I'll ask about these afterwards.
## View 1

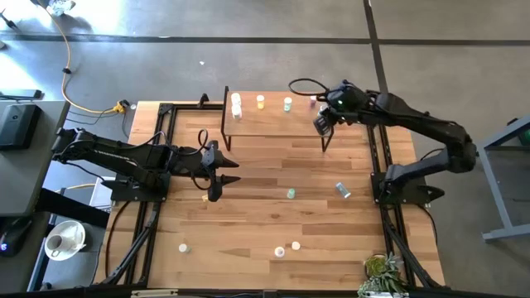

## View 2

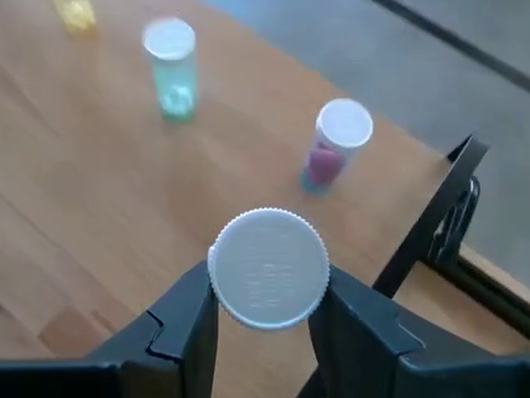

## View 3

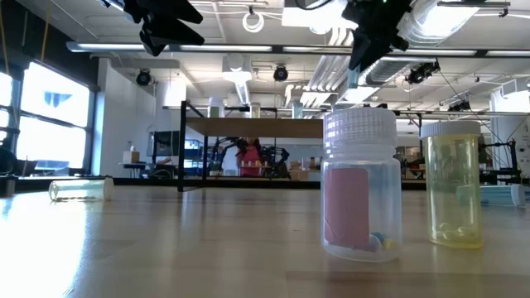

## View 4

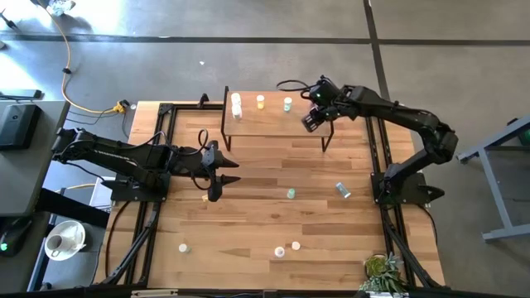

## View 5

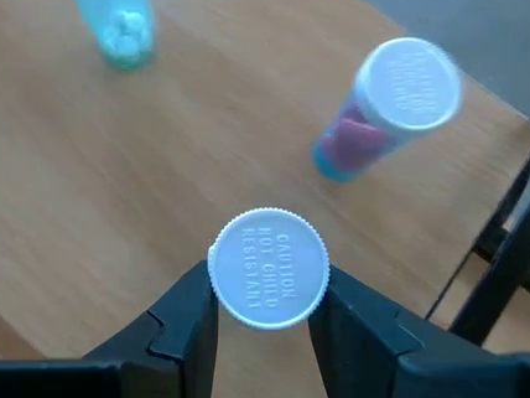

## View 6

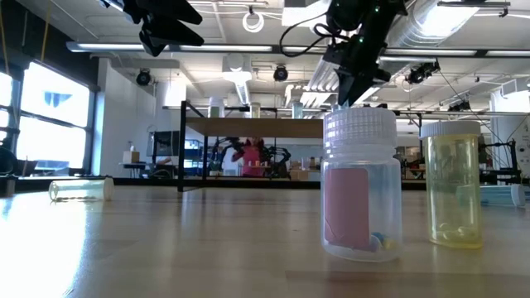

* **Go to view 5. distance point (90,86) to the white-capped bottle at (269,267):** 0.121 m
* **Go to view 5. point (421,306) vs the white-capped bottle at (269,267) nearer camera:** the white-capped bottle at (269,267)
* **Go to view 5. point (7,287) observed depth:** 0.140 m
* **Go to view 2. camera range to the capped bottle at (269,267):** 0.088 m
